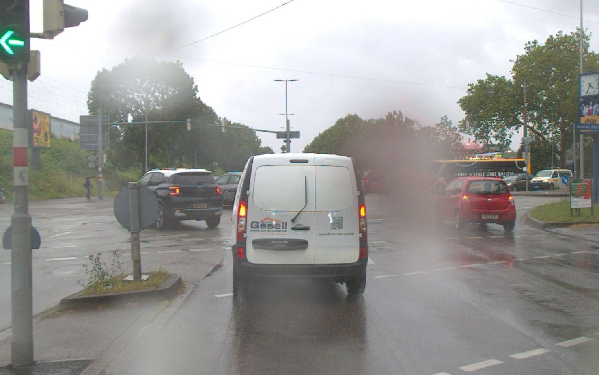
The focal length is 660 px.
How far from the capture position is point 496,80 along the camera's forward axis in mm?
72651

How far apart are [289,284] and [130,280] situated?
7.05 ft

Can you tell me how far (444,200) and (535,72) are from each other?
2327 inches

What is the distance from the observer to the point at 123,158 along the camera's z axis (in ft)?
217

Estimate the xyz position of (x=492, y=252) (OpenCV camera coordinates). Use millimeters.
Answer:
(5214, 1668, 17684)

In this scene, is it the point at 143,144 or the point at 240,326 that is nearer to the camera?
the point at 240,326

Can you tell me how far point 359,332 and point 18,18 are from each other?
16.0 ft

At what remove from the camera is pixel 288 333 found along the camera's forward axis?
7.59 meters

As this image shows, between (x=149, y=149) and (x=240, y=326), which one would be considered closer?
(x=240, y=326)

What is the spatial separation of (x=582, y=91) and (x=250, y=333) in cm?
2424

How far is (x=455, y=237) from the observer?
62.2ft

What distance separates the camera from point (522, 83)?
73712 millimetres

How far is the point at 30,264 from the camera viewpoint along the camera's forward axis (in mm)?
5354

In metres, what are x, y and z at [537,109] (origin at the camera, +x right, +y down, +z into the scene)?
(27.30, -8.44, 74.55)

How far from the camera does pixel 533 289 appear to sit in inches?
348

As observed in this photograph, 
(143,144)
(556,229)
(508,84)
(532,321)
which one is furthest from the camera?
(508,84)

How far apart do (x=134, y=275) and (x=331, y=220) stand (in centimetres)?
289

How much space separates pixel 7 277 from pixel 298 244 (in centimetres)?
350

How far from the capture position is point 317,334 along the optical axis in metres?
7.75

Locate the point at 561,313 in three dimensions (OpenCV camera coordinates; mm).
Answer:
(2975, 1357, 7397)

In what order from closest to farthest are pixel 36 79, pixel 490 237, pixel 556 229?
pixel 36 79, pixel 490 237, pixel 556 229

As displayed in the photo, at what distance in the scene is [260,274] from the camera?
7.73m

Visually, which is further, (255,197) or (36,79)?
(255,197)
